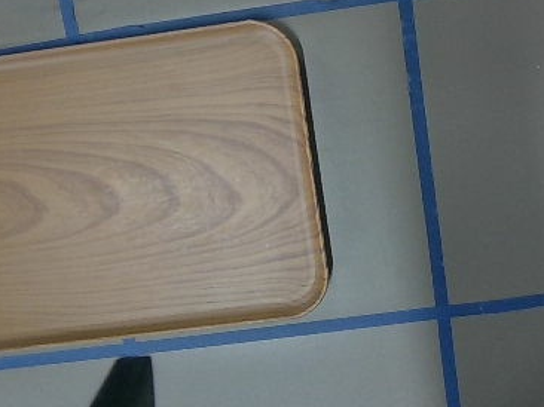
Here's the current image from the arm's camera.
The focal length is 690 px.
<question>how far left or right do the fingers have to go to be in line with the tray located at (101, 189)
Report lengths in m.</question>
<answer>Something like 0.17 m left.</answer>
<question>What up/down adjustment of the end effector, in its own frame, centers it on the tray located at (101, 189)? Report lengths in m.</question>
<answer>It's 0.03 m down.</answer>
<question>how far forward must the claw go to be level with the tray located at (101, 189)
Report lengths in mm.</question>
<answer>Something like 357 mm.</answer>
